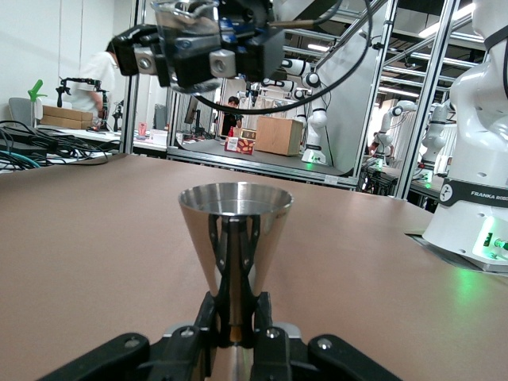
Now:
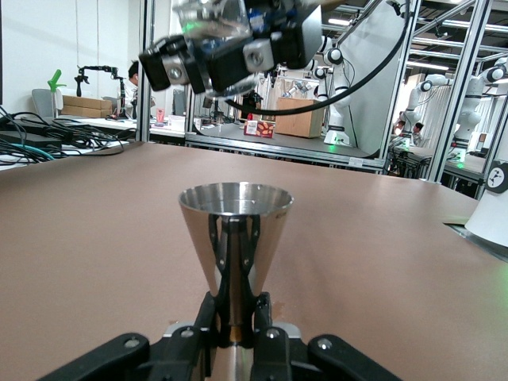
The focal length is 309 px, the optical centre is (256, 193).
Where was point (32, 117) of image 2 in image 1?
[18, 125]
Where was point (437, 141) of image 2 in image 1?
[404, 162]
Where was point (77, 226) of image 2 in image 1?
[71, 227]
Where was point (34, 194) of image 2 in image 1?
[26, 197]
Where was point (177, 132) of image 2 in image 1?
[159, 145]
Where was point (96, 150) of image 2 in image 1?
[80, 160]
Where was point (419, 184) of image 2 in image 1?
[387, 200]
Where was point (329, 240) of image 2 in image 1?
[301, 244]
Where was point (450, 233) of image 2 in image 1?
[410, 242]
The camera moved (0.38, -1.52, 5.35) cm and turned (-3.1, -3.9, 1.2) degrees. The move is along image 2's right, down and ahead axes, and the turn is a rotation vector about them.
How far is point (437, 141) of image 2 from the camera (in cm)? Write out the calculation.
In image 1: (404, 162)
Lens distortion: small
With the camera's turn undone = (404, 162) rotated by (3.1, 3.9, -1.2) degrees = (431, 140)
Disparity in x = 431 - 437 = -6 px, too small to triangulate
Estimated depth ~ 119.3 cm
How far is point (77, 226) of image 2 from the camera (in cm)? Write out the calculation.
In image 1: (71, 227)
Lens distortion: small
With the camera's turn undone = (71, 227) rotated by (3.1, 3.9, -1.2) degrees = (100, 213)
Disparity in x = 100 - 77 = 23 px
Pixels from centre = 100 - 256 = -156 px
Depth = (focal length * move right - pixels from centre * move ahead) / disparity = (309 * 0.38 - (-156) * 5.35) / 23 = (117.42 - (-834.6)) / 23 = 952.02 / 23 = 41.4 cm
